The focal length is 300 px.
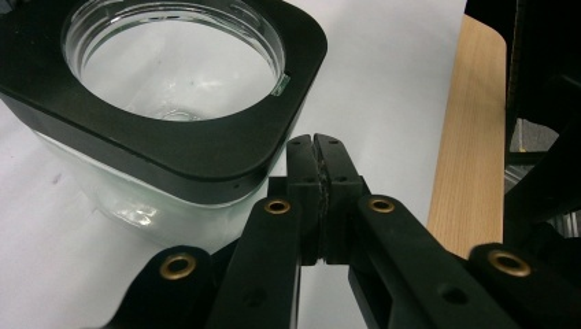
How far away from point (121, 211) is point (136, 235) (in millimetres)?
13

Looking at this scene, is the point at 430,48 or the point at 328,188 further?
the point at 430,48

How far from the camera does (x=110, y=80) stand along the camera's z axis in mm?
169

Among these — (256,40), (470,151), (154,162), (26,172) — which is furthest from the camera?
(470,151)

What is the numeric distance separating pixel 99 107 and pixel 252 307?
2.21 inches

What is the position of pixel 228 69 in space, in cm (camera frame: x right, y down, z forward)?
(-4.2, -6.3, 19.7)

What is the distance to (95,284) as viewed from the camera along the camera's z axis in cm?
12.0

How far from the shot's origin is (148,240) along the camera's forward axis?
133mm

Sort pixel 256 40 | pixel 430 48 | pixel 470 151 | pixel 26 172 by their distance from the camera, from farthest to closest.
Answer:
1. pixel 430 48
2. pixel 470 151
3. pixel 26 172
4. pixel 256 40

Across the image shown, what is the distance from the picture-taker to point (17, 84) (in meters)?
0.064

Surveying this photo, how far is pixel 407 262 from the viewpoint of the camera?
47mm

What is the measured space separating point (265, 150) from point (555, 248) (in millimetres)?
318

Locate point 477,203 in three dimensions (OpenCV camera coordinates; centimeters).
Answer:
(13.2, 2.7, 20.9)

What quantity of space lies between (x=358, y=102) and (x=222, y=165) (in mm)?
170

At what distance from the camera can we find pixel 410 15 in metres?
0.304

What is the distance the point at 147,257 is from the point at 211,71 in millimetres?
119

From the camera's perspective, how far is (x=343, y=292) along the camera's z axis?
0.144m

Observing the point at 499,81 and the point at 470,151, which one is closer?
the point at 470,151

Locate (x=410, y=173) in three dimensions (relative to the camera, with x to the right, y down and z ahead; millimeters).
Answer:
(78, 6, 195)

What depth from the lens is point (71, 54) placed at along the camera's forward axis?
0.254 ft

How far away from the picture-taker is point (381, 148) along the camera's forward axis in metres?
0.199

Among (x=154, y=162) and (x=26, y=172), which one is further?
(x=26, y=172)

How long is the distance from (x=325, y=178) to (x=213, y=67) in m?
0.153
